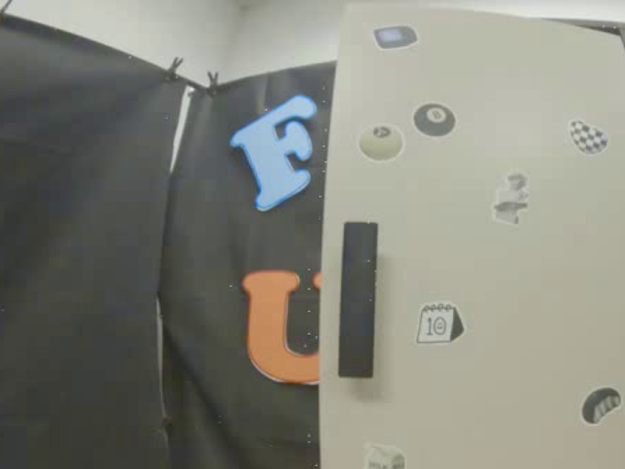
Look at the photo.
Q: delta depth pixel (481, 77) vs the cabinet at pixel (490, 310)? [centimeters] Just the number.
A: 5.2
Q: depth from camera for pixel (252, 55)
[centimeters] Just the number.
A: 226.1
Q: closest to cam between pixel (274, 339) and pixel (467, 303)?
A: pixel (467, 303)
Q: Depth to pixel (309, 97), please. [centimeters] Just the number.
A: 125.6
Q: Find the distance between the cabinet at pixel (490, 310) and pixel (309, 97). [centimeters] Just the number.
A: 107.6
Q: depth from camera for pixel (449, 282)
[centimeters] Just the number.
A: 34.1
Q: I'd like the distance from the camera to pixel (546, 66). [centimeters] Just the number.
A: 37.9
